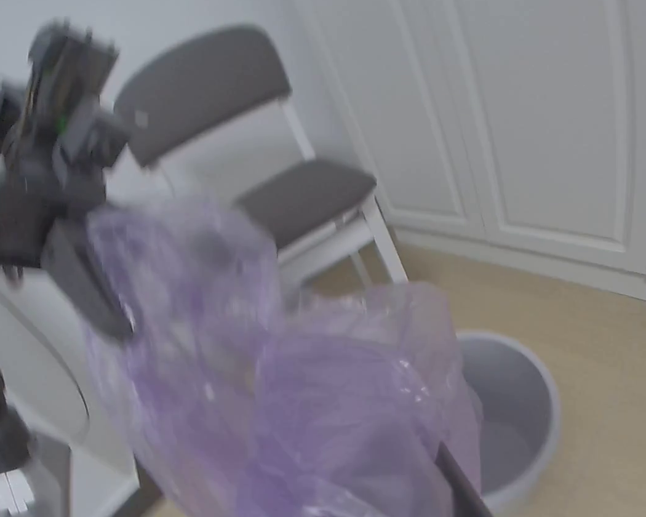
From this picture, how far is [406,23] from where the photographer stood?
54.7cm

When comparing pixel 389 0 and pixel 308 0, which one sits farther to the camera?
pixel 308 0

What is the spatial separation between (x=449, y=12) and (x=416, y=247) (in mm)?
718

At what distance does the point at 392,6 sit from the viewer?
54.4 centimetres

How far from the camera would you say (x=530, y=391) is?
0.330 meters

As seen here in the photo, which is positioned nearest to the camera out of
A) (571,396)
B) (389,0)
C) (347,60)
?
(571,396)

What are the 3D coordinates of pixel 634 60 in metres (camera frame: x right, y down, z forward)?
(0.419, -0.298, 0.270)

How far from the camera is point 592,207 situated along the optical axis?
1.515ft

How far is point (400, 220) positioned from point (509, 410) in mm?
689

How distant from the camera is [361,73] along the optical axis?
0.732 m

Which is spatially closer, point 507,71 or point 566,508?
point 566,508

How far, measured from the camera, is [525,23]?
0.374 meters

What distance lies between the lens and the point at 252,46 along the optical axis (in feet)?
2.130

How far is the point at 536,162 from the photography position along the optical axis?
51.2 cm

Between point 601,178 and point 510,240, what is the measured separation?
28.9 cm

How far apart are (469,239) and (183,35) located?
3.239ft

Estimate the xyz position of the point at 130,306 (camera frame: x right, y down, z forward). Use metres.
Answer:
(-0.091, 0.021, 0.142)

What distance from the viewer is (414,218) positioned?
93.5 centimetres

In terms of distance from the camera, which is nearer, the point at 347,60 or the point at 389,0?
the point at 389,0

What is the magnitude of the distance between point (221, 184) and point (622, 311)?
111.5 centimetres

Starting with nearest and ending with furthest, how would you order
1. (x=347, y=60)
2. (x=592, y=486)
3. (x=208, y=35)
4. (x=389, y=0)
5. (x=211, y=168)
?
(x=592, y=486) → (x=389, y=0) → (x=208, y=35) → (x=347, y=60) → (x=211, y=168)

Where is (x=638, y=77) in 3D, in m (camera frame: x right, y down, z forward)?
(0.433, -0.277, 0.278)

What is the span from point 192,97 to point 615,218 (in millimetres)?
899
